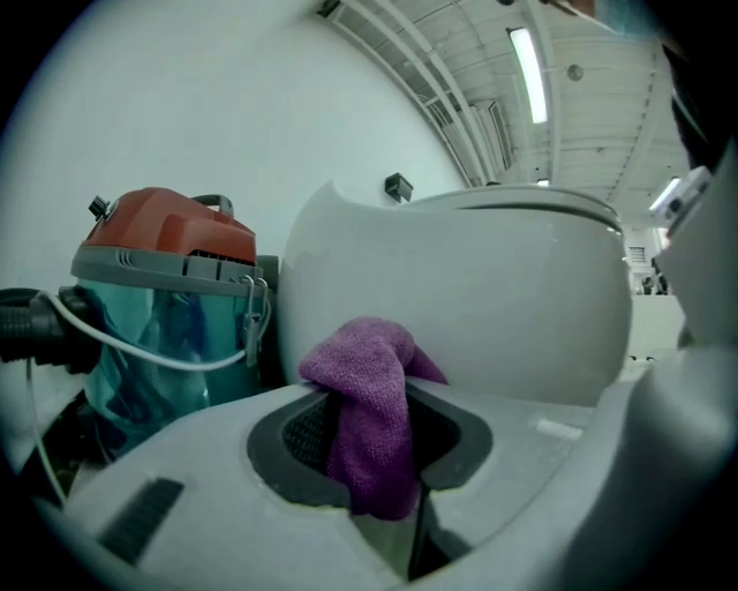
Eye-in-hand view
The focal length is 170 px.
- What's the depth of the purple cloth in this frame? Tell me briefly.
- I'd estimate 3.1 inches.
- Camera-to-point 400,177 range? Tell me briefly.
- About 36.8 inches.
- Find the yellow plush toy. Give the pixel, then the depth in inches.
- I can't answer that: there isn't a yellow plush toy in the photo.
